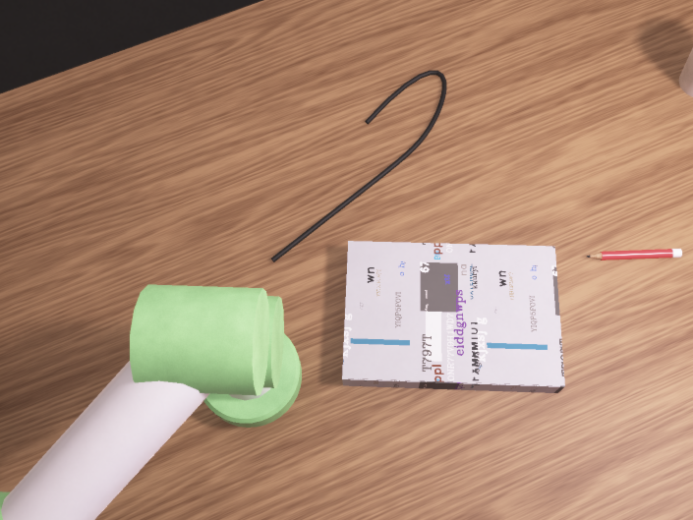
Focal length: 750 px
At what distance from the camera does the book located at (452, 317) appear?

845 mm

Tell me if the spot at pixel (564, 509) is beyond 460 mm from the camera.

Yep

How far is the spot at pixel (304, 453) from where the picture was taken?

828 mm

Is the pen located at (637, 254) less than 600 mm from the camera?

Nope

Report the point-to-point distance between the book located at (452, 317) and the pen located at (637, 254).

242 mm

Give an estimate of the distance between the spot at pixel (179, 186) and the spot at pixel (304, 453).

373 mm

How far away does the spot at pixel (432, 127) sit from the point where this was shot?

971 mm

